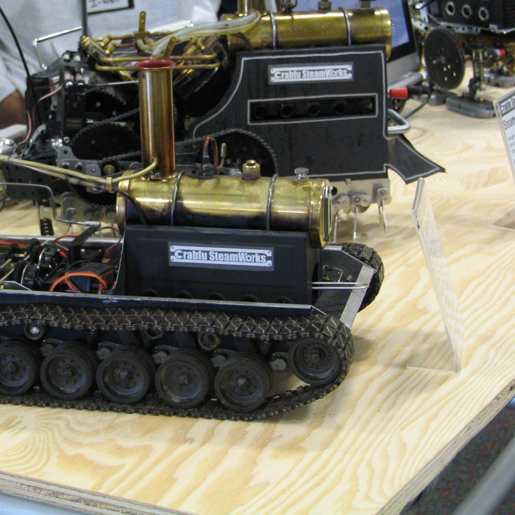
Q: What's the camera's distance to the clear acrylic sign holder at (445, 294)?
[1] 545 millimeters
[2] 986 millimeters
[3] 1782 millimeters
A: 2
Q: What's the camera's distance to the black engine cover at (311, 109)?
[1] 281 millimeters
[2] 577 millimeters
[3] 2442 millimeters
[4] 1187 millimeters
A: 4
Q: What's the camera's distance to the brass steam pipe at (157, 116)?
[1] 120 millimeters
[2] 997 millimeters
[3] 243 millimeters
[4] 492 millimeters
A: 2
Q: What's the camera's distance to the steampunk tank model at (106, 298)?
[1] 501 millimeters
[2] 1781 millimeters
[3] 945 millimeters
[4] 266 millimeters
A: 3
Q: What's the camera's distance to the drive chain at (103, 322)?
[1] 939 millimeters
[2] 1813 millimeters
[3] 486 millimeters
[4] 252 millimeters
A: 1
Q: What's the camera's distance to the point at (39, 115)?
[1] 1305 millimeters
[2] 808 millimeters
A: 1
